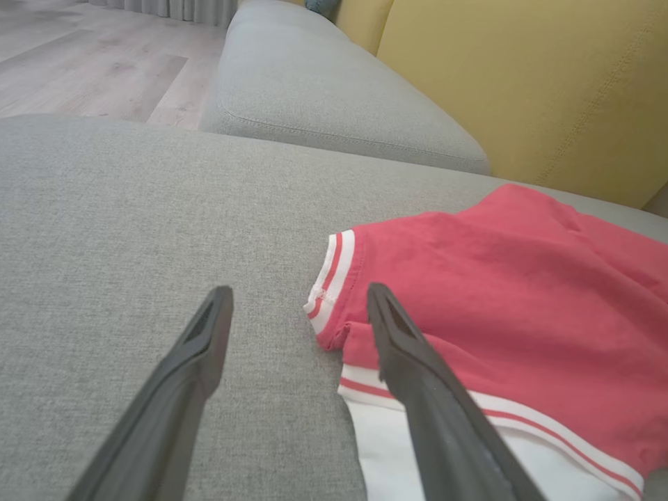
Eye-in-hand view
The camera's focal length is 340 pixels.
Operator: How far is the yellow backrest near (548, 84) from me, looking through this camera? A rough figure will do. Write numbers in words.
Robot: sixty-six centimetres
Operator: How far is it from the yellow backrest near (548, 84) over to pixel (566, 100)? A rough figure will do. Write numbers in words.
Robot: six centimetres
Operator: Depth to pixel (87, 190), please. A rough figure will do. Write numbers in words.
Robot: twenty-three centimetres
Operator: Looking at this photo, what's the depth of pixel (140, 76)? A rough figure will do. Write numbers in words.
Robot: one hundred fifty-six centimetres
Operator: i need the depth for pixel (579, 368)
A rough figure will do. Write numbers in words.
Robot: twenty-one centimetres
